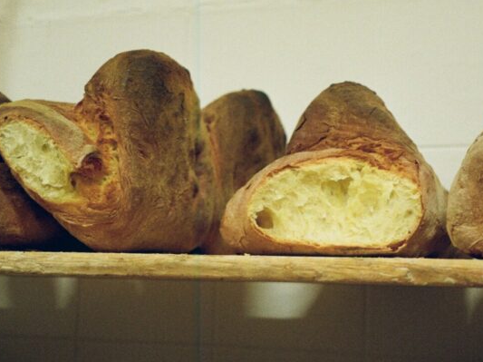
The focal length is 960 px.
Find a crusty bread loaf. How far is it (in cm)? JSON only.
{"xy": [341, 188], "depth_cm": 97.2}
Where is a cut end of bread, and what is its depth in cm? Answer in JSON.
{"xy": [337, 205], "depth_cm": 96.3}
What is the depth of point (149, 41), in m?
1.31
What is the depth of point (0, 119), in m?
1.00
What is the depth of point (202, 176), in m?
1.07
